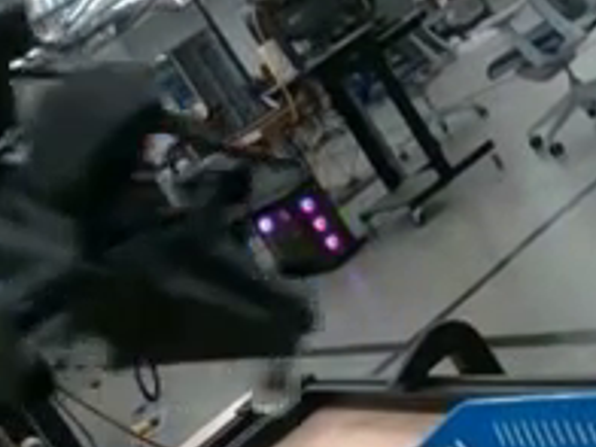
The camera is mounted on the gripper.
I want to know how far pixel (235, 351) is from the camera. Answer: ~41.5cm
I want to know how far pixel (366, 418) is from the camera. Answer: ~77.2cm
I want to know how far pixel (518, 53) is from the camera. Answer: ~474.4cm
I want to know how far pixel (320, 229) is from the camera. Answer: ~432.8cm
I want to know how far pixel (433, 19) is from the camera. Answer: ~464.9cm
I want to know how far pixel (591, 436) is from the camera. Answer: ~49.0cm
